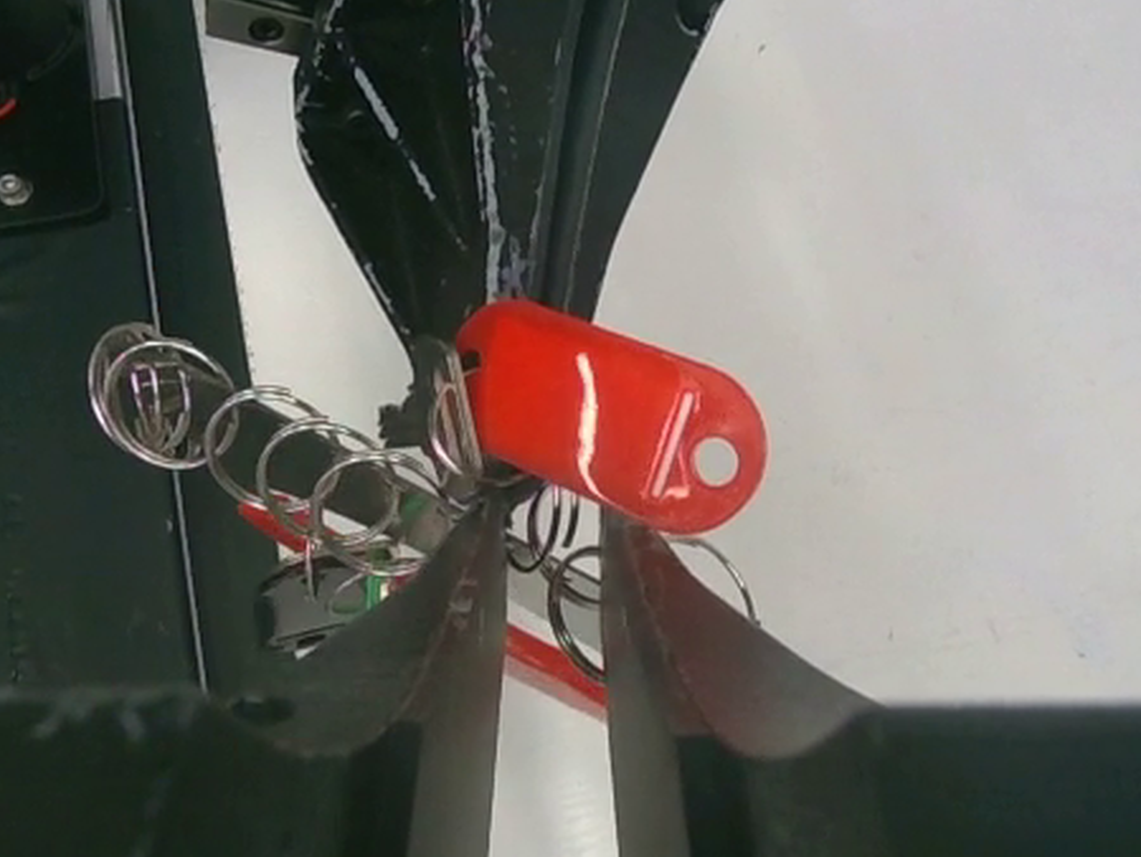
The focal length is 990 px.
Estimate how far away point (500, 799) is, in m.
0.353
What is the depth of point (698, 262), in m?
0.449
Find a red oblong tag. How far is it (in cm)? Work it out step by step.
Location: (650, 432)
Endpoints: (470, 369), (761, 476)
Size in pixels = sqrt((761 - 470)^2 + (476 - 369)^2) = 310 px
Actual size: about 4.3 cm
Depth = focal length * actual size / size in pixels = 990 * 4.3 / 310 = 13.7 cm
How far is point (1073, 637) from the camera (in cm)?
39.9
